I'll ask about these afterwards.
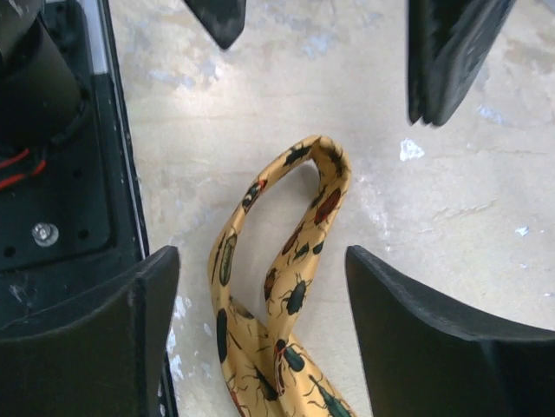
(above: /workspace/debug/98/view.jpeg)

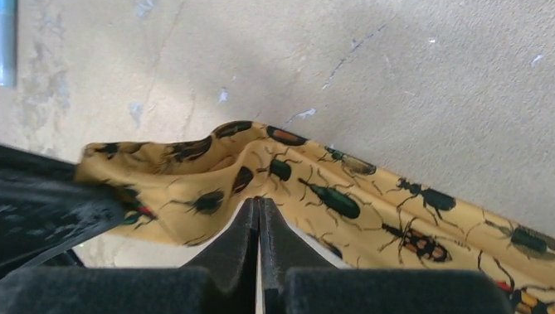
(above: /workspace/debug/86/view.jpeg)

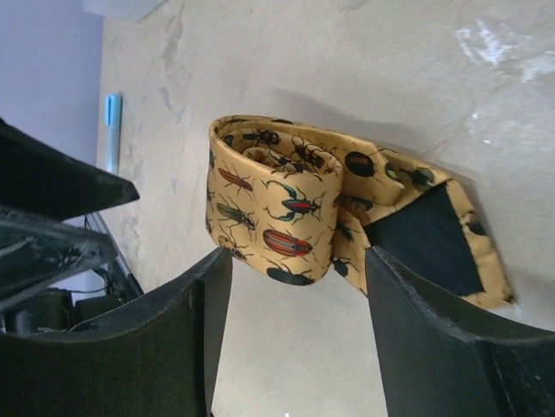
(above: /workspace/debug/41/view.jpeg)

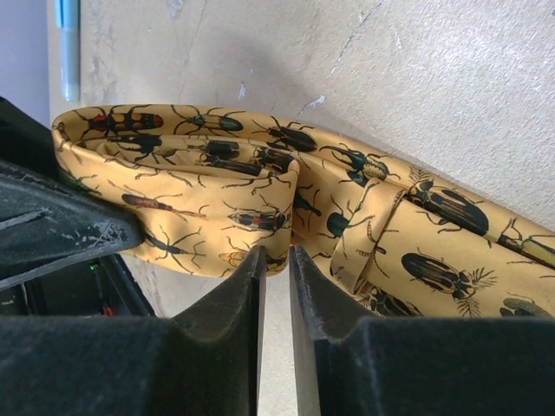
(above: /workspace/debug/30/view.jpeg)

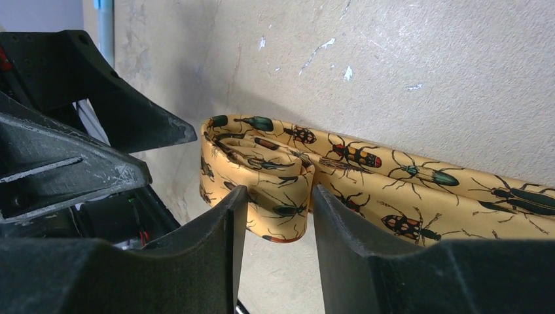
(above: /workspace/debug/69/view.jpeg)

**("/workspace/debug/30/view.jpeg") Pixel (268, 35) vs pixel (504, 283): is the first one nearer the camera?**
no

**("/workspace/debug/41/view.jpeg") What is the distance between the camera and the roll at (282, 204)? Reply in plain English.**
The camera is separated from the roll at (282, 204) by 6.9in.

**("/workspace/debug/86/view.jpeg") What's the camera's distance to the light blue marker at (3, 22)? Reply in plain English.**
Looking through the camera, the light blue marker at (3, 22) is about 13.2in away.

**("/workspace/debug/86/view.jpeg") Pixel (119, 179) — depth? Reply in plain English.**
Pixel (119, 179) appears at a camera distance of 4.6in.

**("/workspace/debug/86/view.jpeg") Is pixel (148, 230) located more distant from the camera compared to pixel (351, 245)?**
no

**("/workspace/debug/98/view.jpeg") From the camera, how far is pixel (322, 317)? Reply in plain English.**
The distance between the lens and pixel (322, 317) is 8.3in.

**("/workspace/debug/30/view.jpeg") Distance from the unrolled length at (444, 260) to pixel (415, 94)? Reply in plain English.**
As the crow flies, pixel (415, 94) to the unrolled length at (444, 260) is 2.2in.

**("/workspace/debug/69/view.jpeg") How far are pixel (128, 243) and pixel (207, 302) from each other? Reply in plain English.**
distance from pixel (128, 243) to pixel (207, 302) is roughly 14.2in

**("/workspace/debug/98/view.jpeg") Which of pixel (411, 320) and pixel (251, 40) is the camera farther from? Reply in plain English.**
Between pixel (411, 320) and pixel (251, 40), the one lying at greater depth is pixel (251, 40).

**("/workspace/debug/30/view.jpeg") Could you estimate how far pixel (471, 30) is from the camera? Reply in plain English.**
The distance from the camera to pixel (471, 30) is 4.5in.

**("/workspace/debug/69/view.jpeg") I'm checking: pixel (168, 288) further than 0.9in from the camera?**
yes

